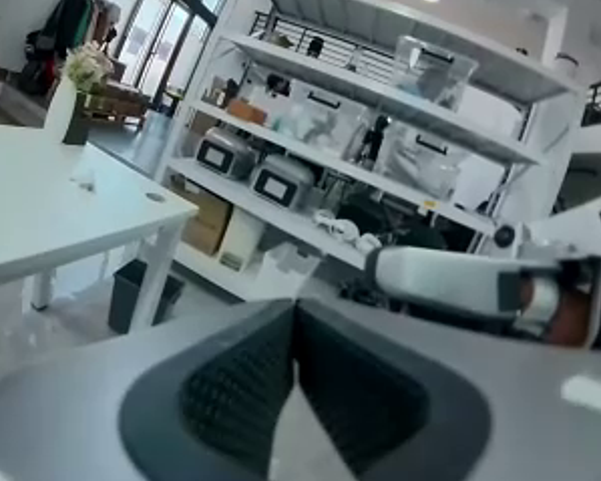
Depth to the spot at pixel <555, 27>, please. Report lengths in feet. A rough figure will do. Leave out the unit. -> 5
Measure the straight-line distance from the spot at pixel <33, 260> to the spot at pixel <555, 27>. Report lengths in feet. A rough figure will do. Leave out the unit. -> 10
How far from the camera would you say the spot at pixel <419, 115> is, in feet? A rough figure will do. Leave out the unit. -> 5
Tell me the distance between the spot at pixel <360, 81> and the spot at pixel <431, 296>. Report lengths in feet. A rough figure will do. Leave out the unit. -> 5
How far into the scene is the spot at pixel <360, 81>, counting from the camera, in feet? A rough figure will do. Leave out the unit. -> 4
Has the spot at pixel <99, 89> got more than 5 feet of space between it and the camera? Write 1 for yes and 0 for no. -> 1
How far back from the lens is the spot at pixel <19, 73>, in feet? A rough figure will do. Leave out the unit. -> 8
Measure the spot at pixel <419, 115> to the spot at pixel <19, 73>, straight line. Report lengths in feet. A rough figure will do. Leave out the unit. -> 15
